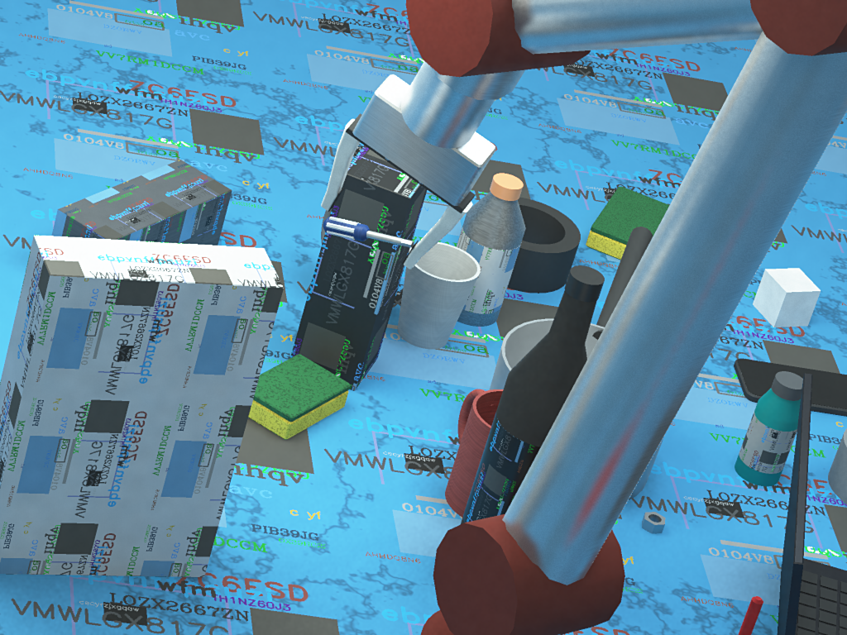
The range from the camera to the box at pixel column 359, row 270 is 10 ft.
The range from the camera to the screwdriver at pixel column 359, row 231 is 9 ft.
The range from the camera to the cube at pixel column 786, row 298 is 11 ft.
The range from the camera to the cup at pixel column 436, row 295 is 11 ft.
The range from the camera to the spot at pixel column 611, row 571 is 9 ft.
The range from the camera to the spot at pixel column 286, row 290 is 11 ft.
In the real scene, the spot at pixel column 611, row 571 and the cup at pixel column 436, row 295 are separated by 2 ft, point to point.
The z-distance from the camera to the spot at pixel column 145, row 432 is 9 ft.
